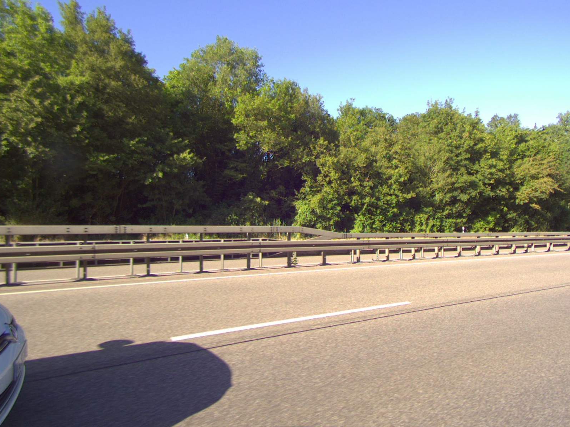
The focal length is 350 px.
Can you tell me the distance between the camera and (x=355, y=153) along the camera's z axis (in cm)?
3401

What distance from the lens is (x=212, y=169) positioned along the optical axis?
33.2m

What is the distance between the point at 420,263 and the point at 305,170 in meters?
26.9

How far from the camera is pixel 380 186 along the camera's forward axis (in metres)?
34.8

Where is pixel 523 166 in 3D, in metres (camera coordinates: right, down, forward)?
(28.15, -5.33, 40.75)

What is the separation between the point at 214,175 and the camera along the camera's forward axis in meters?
32.1

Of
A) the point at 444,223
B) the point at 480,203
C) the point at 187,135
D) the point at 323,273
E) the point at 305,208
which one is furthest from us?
the point at 480,203

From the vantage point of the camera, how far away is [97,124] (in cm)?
2487

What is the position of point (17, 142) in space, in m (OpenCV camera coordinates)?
(-14.97, -3.84, 20.08)

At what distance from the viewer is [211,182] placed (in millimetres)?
35559

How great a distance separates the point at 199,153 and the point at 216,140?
2591 millimetres

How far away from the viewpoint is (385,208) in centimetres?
3403

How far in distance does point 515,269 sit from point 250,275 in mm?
7683

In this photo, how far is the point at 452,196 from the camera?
3954 cm

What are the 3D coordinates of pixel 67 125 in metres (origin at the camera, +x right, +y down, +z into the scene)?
(-13.05, -5.12, 21.50)

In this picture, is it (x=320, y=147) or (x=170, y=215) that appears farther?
(x=320, y=147)

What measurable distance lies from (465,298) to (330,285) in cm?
256

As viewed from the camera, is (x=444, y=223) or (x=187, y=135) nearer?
(x=187, y=135)

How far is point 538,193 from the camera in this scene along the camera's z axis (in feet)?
129

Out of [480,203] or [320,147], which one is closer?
[320,147]

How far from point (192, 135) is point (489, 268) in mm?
24106

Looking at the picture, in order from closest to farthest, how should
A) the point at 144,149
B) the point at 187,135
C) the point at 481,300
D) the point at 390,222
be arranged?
1. the point at 481,300
2. the point at 144,149
3. the point at 187,135
4. the point at 390,222

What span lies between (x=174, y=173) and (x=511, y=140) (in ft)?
137
